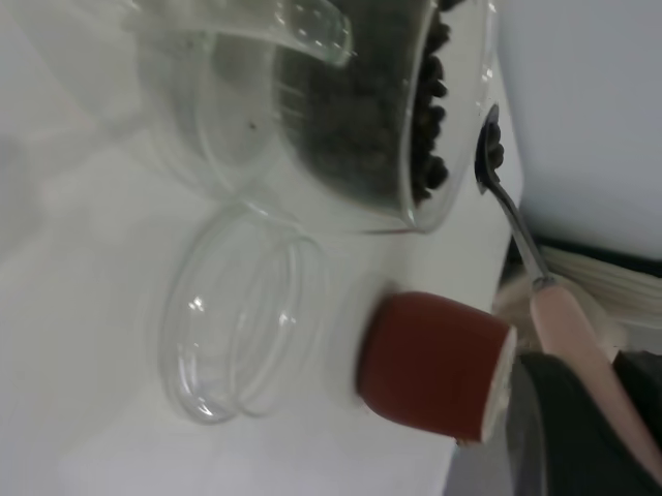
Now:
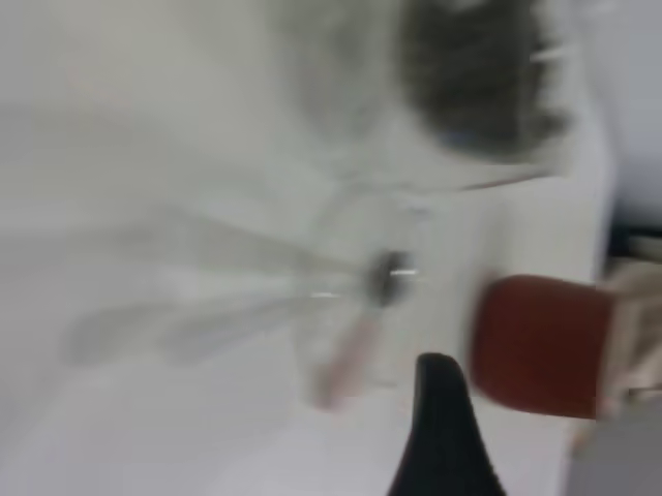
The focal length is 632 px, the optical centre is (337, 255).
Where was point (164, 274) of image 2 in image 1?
out of view
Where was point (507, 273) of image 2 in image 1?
[405, 288]
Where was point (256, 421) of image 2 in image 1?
[95, 451]
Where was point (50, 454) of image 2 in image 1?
out of view
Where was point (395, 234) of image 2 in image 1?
[283, 253]
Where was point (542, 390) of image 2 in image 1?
[420, 410]
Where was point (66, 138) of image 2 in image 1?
out of view
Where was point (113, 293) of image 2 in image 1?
out of view
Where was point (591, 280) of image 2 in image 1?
[493, 290]
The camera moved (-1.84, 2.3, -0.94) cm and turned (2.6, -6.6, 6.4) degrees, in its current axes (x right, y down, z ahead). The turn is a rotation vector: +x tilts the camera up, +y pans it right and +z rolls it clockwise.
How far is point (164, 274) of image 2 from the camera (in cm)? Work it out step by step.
Same point in image 1: out of view, so can't triangulate
Estimated depth ~ 17.7 cm
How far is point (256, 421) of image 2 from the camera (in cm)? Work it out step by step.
Same point in image 1: (95, 451)
Lens distortion: small
Corrected for the turn = (95, 451) rotated by (-2.6, 6.6, -6.4) degrees = (196, 497)
Disparity in y = 497 - 421 = 76 px
Pixels from centre = 497 - 255 = 242 px
Depth = (focal length * move down - pixels from centre * move ahead) / disparity = (632 * 2.3 - 242 * (-0.94)) / 76 = (1453.6 - (-227.48)) / 76 = 1681.08 / 76 = 22.1 cm
